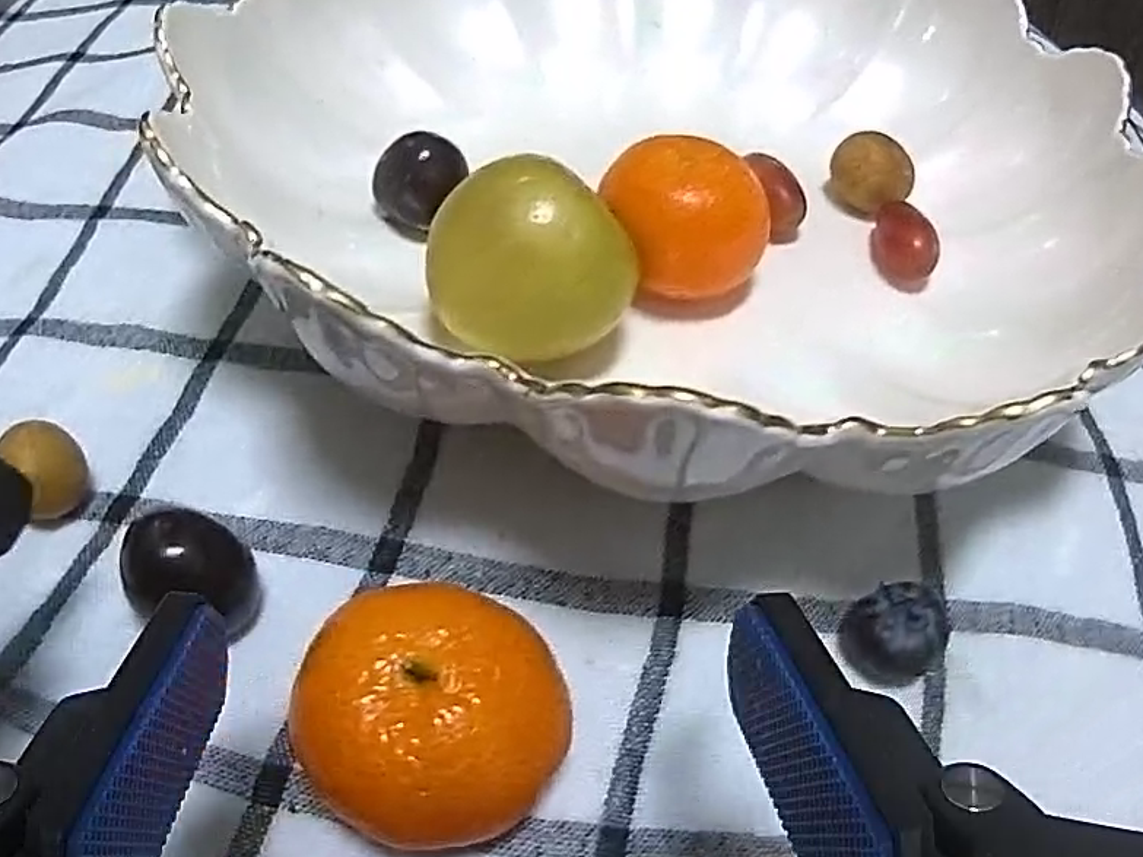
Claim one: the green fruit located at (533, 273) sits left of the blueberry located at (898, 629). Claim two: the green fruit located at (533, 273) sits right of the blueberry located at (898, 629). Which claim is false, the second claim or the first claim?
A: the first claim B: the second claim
B
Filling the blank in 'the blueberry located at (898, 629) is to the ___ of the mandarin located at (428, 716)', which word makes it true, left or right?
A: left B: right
B
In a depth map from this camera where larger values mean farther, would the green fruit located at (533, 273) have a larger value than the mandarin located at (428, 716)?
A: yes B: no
A
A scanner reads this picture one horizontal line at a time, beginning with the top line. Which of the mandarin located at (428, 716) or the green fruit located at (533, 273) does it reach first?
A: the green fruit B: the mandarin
A
